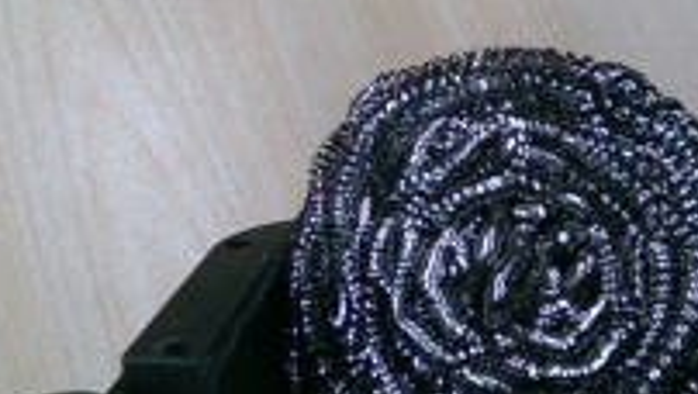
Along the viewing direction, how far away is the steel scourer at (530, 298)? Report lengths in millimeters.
68 mm
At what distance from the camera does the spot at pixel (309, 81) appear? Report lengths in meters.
0.153 m
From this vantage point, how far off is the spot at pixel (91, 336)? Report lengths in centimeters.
15.3 cm
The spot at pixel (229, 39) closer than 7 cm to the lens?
Nope
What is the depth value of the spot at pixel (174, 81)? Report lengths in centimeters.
15.8 cm
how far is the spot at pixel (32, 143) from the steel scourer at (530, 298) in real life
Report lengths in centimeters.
12.5 cm
